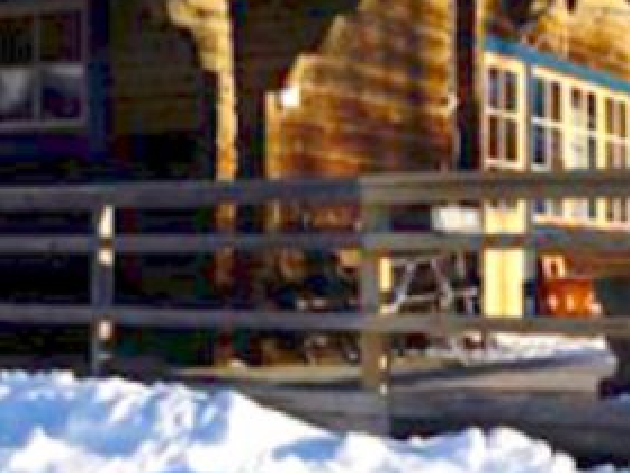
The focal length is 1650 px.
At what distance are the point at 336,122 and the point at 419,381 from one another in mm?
3526

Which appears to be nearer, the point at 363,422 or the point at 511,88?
the point at 363,422

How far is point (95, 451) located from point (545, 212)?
28.1 ft

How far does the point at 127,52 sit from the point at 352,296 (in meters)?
2.30

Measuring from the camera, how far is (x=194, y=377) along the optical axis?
9204mm

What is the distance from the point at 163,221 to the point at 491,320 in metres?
4.00

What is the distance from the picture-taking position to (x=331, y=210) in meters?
11.9

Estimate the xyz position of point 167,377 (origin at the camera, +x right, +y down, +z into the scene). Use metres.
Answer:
(-0.83, 0.79, 9.33)

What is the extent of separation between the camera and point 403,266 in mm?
12464

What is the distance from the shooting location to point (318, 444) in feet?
24.4

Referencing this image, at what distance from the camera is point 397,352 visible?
39.3 feet

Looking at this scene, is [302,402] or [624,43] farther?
[624,43]

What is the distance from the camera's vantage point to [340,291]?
36.9ft

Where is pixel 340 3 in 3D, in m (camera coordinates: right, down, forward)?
(0.16, -1.44, 10.15)

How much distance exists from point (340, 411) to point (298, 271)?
3.12 metres

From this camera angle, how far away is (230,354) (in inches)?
426

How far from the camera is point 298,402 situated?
8515 millimetres

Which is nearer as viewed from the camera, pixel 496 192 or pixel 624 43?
pixel 496 192

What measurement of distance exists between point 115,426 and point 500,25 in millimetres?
7746

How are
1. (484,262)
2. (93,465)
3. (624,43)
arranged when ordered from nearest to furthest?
(93,465)
(484,262)
(624,43)

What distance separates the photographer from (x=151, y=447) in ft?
23.7

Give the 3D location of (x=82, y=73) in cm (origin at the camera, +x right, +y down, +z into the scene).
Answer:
(-165, -115, 1156)

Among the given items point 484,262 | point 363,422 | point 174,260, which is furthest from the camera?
point 484,262
